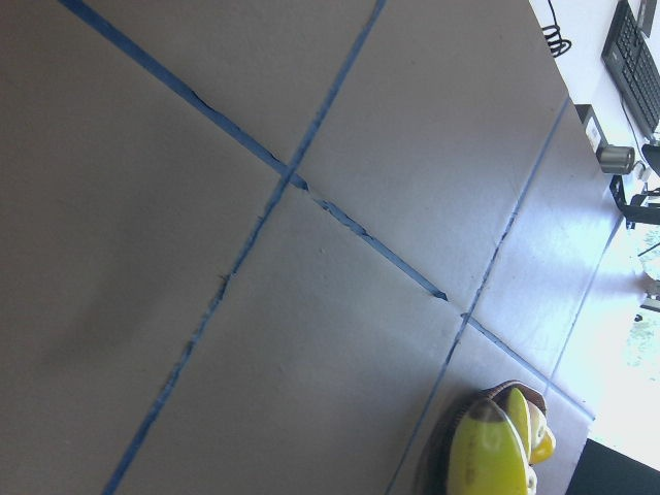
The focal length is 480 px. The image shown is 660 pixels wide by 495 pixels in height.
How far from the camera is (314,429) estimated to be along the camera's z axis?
52.6 centimetres

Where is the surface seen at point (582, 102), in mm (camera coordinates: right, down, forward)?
(530, -311, 1009)

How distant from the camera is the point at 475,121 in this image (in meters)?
0.612

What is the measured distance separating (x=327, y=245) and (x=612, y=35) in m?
0.951

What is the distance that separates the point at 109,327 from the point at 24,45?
0.636 feet

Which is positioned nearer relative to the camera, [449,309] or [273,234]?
[273,234]

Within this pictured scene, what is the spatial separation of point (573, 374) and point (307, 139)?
90.3cm

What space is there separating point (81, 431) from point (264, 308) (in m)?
0.173

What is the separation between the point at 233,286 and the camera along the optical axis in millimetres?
419

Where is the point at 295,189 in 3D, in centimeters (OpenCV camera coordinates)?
(-3.2, -5.6, 44.3)

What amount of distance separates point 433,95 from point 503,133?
16.7cm

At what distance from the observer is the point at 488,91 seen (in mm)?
618

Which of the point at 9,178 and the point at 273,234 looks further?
the point at 273,234

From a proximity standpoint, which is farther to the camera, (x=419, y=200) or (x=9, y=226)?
(x=419, y=200)

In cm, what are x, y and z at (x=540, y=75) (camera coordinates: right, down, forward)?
(30.7, -25.5, 69.9)

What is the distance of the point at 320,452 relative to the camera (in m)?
0.540

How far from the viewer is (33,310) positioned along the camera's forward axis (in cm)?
31.9

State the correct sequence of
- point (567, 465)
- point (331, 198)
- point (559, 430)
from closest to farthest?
1. point (331, 198)
2. point (559, 430)
3. point (567, 465)

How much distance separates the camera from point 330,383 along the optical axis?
0.529 meters

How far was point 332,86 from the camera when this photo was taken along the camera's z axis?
1.471 ft

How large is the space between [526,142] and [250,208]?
18.87 inches

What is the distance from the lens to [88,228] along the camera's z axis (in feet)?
1.088

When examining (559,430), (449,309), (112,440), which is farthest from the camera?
(559,430)
